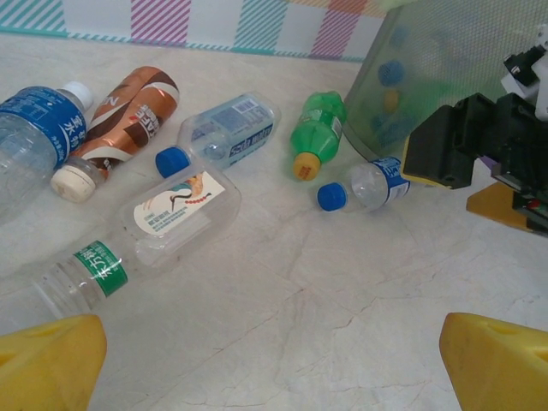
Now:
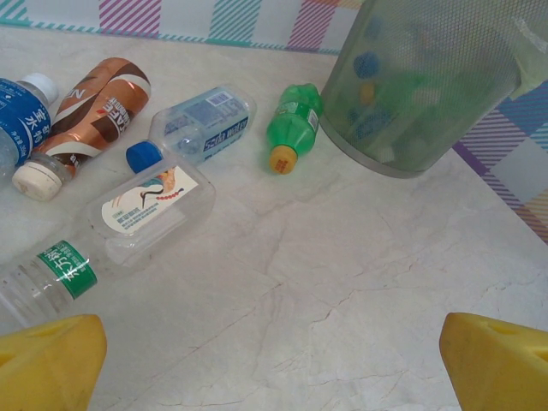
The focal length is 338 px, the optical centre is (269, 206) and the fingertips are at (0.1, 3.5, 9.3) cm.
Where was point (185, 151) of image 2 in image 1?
[211, 156]
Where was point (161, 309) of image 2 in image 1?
[187, 310]
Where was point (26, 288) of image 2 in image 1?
[63, 285]
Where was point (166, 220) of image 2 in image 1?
[194, 223]
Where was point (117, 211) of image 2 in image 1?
[148, 214]
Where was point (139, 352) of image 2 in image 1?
[166, 351]
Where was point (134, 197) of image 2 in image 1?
[164, 200]
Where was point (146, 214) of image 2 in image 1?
[176, 217]
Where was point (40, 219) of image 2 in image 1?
[75, 220]
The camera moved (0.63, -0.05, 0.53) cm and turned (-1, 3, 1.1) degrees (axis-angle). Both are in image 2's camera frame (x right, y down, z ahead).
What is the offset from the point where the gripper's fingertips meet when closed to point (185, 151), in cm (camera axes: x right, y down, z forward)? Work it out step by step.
Same point in image 1: (211, 156)
Lens distortion: small
With the camera's turn undone = (211, 156) rotated by (1, -3, -1.1) degrees = (191, 151)
Parallax in x = 191 - 185 = 6 px, too small to triangulate
Depth ≈ 33.0 cm
Right of the camera = (x - centre x) * depth / focal length = (185 - 269) * 33.0 / 338 = -8.2 cm
Down from the camera = (y - centre y) * depth / focal length = (151 - 206) * 33.0 / 338 = -5.4 cm
Offset = (right, down, depth) - fingertips = (-8.2, -5.4, 33.0) - (0.1, 3.5, 9.3) = (-8.3, -8.9, 23.7) cm
Between the fingers? no
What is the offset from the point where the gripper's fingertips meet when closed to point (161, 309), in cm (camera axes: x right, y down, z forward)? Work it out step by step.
Same point in image 1: (187, 310)
Lens distortion: small
With the camera's turn undone = (187, 310) rotated by (1, -3, -1.1) degrees = (170, 307)
Parallax in x = 170 - 161 = 9 px, too small to triangulate
Depth ≈ 26.9 cm
Right of the camera = (x - centre x) * depth / focal length = (161 - 269) * 26.9 / 338 = -8.6 cm
Down from the camera = (y - centre y) * depth / focal length = (309 - 206) * 26.9 / 338 = 8.2 cm
Offset = (right, down, depth) - fingertips = (-8.6, 8.2, 26.9) - (0.1, 3.5, 9.3) = (-8.7, 4.7, 17.6) cm
Between the fingers? no
